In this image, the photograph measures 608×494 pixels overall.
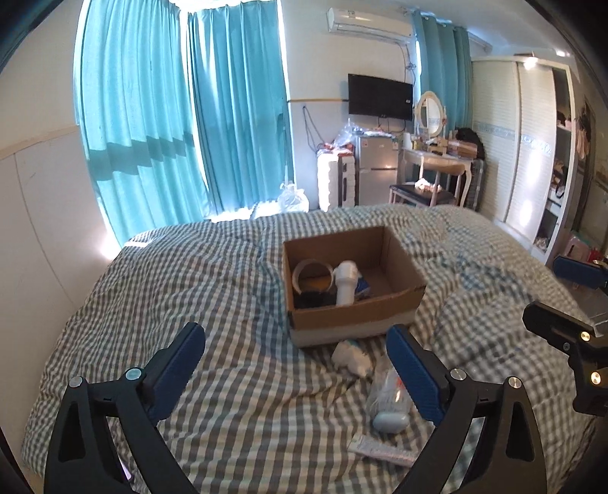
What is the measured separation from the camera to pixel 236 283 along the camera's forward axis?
491 mm

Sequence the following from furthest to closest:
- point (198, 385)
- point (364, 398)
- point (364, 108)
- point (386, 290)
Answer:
1. point (364, 108)
2. point (386, 290)
3. point (364, 398)
4. point (198, 385)

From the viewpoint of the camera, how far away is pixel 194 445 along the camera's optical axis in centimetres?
17.8

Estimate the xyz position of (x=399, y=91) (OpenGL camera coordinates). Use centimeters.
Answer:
(107.1, 172.3, -174.6)

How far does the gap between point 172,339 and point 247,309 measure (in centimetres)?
15.3

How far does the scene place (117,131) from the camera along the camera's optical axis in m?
0.773

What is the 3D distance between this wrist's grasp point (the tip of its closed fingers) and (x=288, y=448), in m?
0.176

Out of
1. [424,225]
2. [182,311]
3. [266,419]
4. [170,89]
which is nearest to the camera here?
[266,419]

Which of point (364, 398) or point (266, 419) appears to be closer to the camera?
point (266, 419)

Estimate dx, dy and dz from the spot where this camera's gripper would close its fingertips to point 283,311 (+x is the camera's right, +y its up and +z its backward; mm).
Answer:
(-21, -62, -314)

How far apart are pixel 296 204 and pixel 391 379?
64.35 inches

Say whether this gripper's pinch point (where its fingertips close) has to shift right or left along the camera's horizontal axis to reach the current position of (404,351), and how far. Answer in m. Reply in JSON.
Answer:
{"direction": "right", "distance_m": 0.048}

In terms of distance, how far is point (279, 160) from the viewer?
2.265m

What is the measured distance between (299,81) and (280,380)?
7.755 ft

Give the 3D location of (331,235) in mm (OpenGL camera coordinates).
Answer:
(73, 52, -465)

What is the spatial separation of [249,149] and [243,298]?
6.875ft

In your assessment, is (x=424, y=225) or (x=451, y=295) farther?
(x=424, y=225)

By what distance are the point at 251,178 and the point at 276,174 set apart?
0.261 metres

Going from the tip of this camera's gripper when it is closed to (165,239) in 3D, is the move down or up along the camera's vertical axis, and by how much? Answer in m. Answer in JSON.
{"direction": "up", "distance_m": 0.098}

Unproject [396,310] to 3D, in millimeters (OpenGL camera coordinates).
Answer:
(159, -77, -334)

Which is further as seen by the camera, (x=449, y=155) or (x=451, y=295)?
(x=449, y=155)

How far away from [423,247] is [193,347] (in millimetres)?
611

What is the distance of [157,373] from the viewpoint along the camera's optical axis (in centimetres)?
6.5

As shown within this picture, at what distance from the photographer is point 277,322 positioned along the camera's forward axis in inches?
16.73

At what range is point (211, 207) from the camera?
2.312m

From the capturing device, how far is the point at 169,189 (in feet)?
4.559

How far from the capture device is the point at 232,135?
79.99 inches
